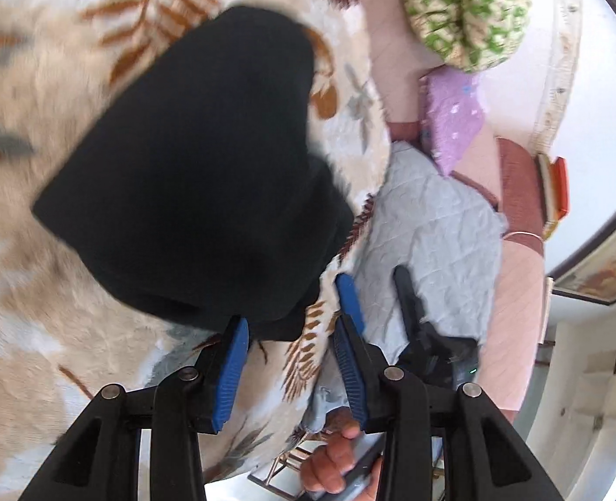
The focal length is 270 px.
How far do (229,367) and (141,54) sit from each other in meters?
0.14

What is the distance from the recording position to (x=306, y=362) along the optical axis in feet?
1.14

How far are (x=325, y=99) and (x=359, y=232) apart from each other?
0.850 feet

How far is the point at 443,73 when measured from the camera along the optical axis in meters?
0.40

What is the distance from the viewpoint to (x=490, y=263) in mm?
538

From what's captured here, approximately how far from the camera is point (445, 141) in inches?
20.00

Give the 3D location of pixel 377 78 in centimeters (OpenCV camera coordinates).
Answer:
(14.3, -34.1, 44.3)

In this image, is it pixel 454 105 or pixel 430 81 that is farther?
pixel 454 105

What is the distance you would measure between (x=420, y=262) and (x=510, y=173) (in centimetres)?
54.8

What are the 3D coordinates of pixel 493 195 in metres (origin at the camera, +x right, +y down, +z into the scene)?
(0.536, -0.156, 0.627)

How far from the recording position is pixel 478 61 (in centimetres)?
25.5

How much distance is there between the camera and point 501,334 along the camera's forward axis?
0.49 meters

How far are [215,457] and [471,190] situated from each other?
729 mm

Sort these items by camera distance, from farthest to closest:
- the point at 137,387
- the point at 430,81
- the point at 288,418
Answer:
the point at 430,81, the point at 288,418, the point at 137,387

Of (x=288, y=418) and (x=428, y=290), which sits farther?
(x=428, y=290)

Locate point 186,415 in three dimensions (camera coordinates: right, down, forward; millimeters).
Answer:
(-31, 44, 56)

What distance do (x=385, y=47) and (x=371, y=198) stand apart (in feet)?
0.98

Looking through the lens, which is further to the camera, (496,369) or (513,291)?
(513,291)

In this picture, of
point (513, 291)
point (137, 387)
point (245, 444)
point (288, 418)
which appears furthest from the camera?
point (513, 291)

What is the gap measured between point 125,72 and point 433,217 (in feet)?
1.82

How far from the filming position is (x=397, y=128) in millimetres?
557

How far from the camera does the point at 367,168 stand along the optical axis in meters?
0.46

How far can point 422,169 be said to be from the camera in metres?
0.54
